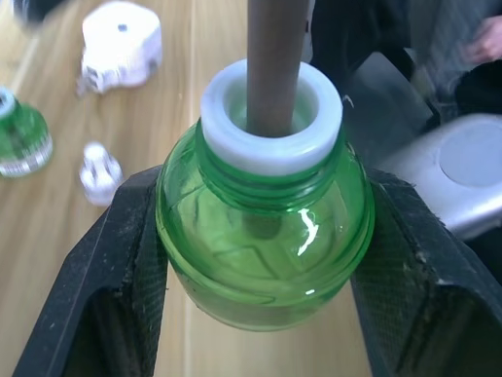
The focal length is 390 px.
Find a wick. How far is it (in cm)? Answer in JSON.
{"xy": [279, 21], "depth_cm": 5.3}
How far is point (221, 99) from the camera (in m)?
0.065
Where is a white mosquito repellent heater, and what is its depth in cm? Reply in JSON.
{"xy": [120, 43], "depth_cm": 29.8}
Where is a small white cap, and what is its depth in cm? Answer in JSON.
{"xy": [100, 173], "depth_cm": 24.8}
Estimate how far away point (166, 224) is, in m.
0.071
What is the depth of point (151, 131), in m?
0.279
